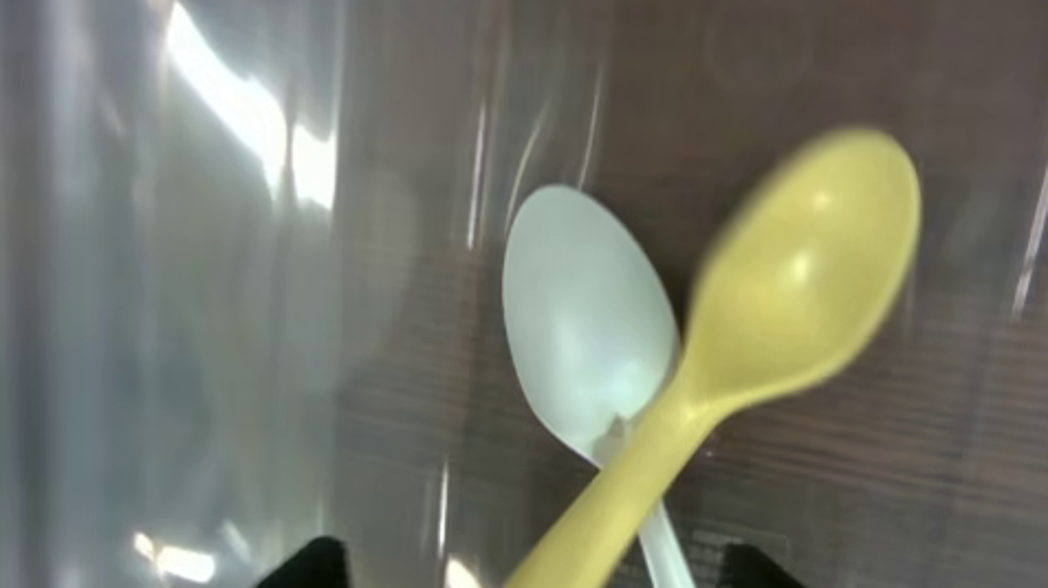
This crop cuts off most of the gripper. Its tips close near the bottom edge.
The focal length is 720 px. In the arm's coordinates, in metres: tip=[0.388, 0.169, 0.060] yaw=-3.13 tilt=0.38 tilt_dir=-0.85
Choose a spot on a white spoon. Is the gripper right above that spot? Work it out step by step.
White spoon: at (591, 322)
Where the gripper would land: (604, 438)
Gap right in the picture ≈ -0.005 m
Gap up in the picture ≈ 0.024 m
Picture right, in the arm's axes = (cos(yaw), sin(yaw)) = (cos(-3.13), sin(-3.13)) = (-1.000, -0.012)
Picture up, in the arm's axes = (-sin(yaw), cos(yaw)) = (0.012, -1.000)
Move = gap right × picture right + gap up × picture up = -0.005 × (-1.000, -0.012) + 0.024 × (0.012, -1.000) = (0.005, -0.024) m
Goal = tip + move = (0.388, 0.169) + (0.005, -0.024) = (0.393, 0.145) m
Distance to move = √(0.005² + (-0.024)²) = 0.025 m
Lined up (within 0.02 m)? 0.025 ≥ 0.02, so no
